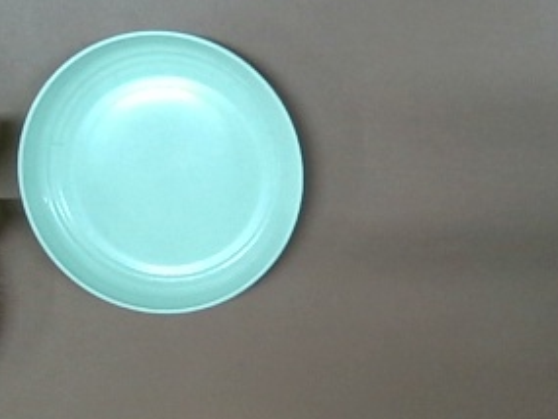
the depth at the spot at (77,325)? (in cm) That's 57.7 centimetres.
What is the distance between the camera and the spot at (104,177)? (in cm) About 54.6 centimetres.
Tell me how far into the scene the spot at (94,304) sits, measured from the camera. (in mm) I'd say 573 millimetres.
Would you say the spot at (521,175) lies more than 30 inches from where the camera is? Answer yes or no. no
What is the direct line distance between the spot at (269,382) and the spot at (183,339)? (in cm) Roughly 7.4 centimetres in a straight line.
